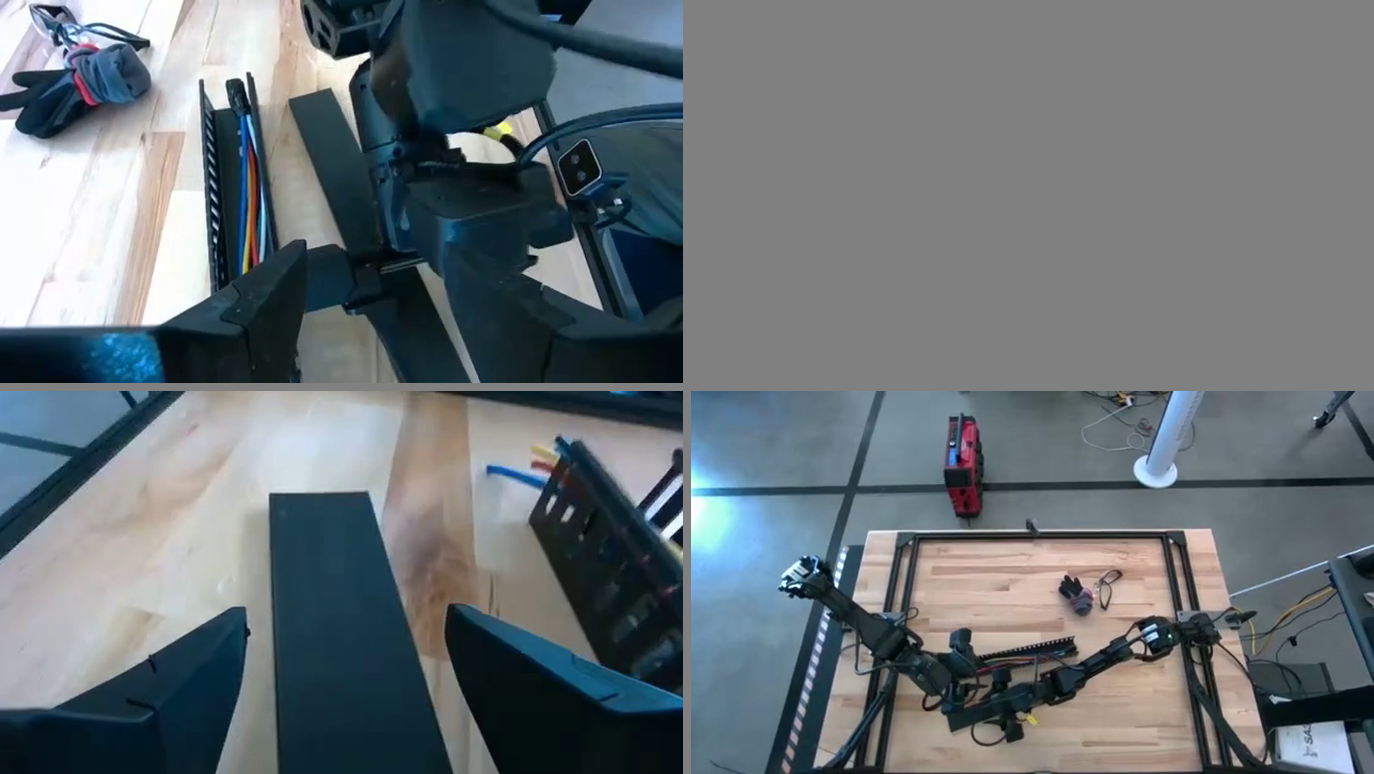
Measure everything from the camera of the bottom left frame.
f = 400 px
Straight-line distance, gripper fingertips to the flat black strip at 331,584? A rough figure will do. Tell me briefly.
The flat black strip at 331,584 is 4 centimeters away.
